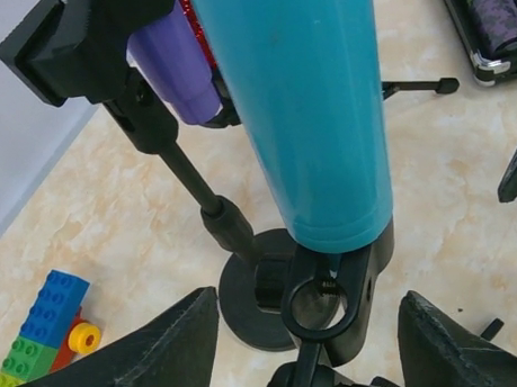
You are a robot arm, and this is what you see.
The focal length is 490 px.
To grasp the coloured toy brick car at [58, 336], the jaws have to slide left.
To be level with the coloured toy brick car at [58, 336], the gripper must still advance 12.9 centimeters.
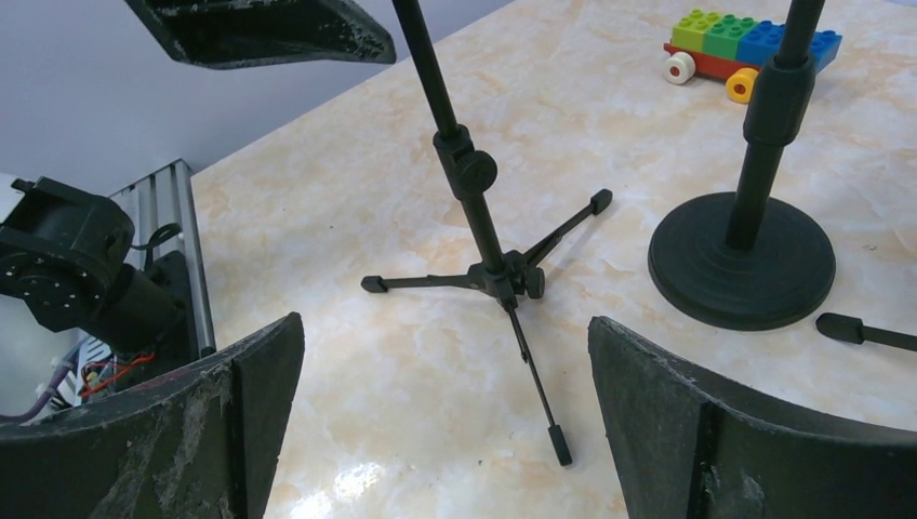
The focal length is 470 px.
To grasp the round-base stand at [753, 291], the jaws have to slide right.
To be level with the long-legged tripod stand at [507, 275], the gripper must still advance 11.1 centimeters.
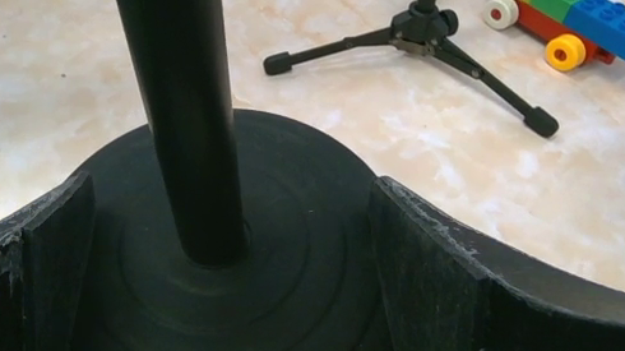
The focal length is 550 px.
To grasp the black tripod stand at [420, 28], the jaws have to slide right.
To be level with the coloured toy brick car, the gripper must still advance 24.8 centimeters.
